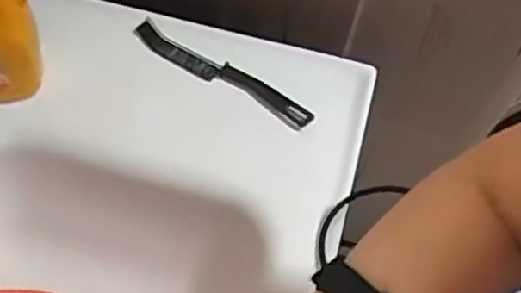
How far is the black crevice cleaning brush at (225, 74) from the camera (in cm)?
68.5
